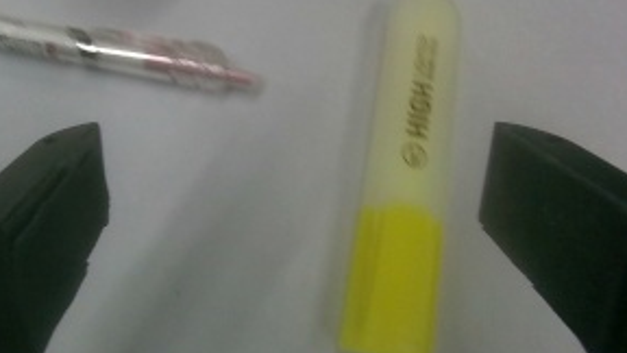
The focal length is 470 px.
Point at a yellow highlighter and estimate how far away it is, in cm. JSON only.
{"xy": [390, 297], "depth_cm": 12.6}
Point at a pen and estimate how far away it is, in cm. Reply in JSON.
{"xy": [186, 64], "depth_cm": 15.6}
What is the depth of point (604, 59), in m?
0.178
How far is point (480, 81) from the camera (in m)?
0.171
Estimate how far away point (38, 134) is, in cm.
15.3
